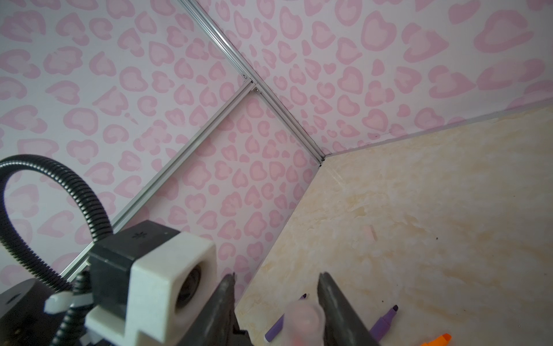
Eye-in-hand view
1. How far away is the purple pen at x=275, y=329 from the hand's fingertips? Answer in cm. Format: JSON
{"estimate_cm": 39.6}
